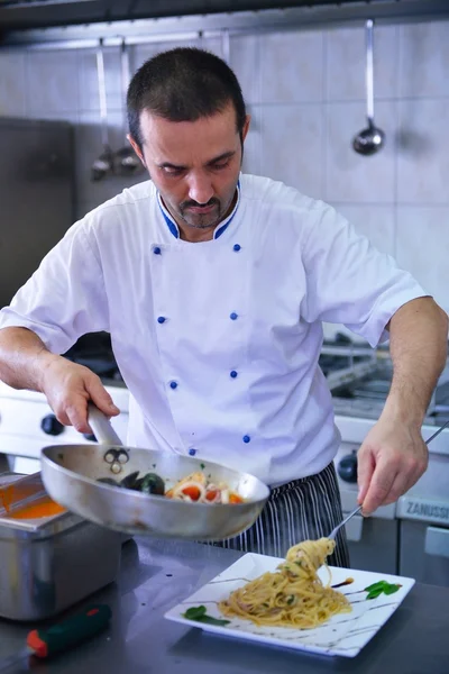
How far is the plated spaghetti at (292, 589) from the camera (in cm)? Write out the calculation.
Edge pixels: (218, 605), (333, 548)
Actual size ≈ 19.3 cm
Size in the image = √((333 − 218)² + (605 − 548)²) = 128 px
Focal length ≈ 980 px
Depth = focal length × actual size ÷ size in the image = 980 × 19.3 ÷ 128 = 147.8 cm
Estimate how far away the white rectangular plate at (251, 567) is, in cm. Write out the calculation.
Edge pixels: (165, 617), (413, 579)
Actual size ≈ 36.7 cm
Size in the image = √((413 − 165)² + (617 − 579)²) = 251 px
Depth = focal length × actual size ÷ size in the image = 980 × 36.7 ÷ 251 = 143.3 cm
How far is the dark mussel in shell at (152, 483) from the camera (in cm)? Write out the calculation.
Edge pixels: (140, 485), (164, 485)
Actual size ≈ 3.4 cm
Size in the image = 164 − 140 = 24 px
Depth = focal length × actual size ÷ size in the image = 980 × 3.4 ÷ 24 = 138.8 cm
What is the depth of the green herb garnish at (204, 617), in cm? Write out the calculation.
Edge pixels: (182, 613), (230, 622)
Actual size ≈ 7.1 cm
Size in the image = √((230 − 182)² + (622 − 613)²) = 49 px
Depth = focal length × actual size ÷ size in the image = 980 × 7.1 ÷ 49 = 142.0 cm
